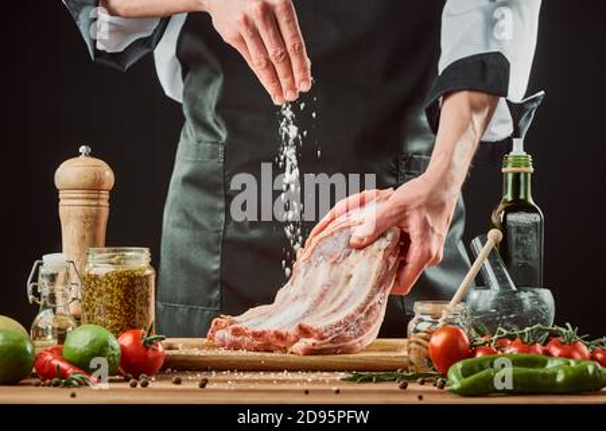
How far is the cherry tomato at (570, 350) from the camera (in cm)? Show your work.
Edge pixels: (544, 347), (590, 352)
True size ≈ 8.7 cm
Apparent size = √((590 - 544)² + (352 - 347)²) = 46 px
Focal length ≈ 1040 px
Depth = focal length · true size / apparent size = 1040 · 8.7 / 46 = 196.7 cm
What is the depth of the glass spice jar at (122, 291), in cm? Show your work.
Edge pixels: (116, 246), (116, 336)
True size ≈ 19.2 cm
Apparent size = 336 - 246 = 90 px
Depth = focal length · true size / apparent size = 1040 · 19.2 / 90 = 221.9 cm
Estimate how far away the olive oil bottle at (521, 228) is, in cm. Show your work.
Edge pixels: (517, 153), (517, 287)
True size ≈ 33.5 cm
Apparent size = 287 - 153 = 134 px
Depth = focal length · true size / apparent size = 1040 · 33.5 / 134 = 260.0 cm
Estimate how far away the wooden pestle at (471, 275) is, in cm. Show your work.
Edge pixels: (498, 229), (455, 307)
True size ≈ 19.1 cm
Apparent size = √((498 - 455)² + (307 - 229)²) = 89 px
Depth = focal length · true size / apparent size = 1040 · 19.1 / 89 = 223.2 cm
